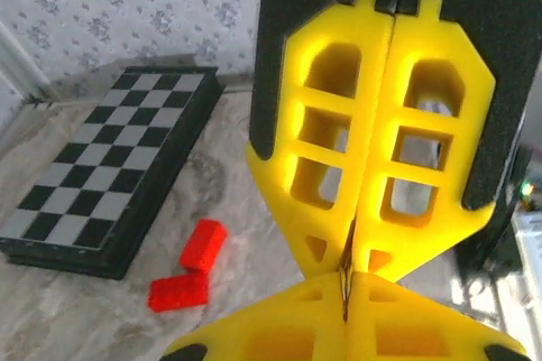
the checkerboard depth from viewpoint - 54.9 cm.
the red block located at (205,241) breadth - 3.7 cm.
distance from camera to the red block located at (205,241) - 51.5 cm.
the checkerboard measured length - 35.8 cm.
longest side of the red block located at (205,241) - 6.3 cm.
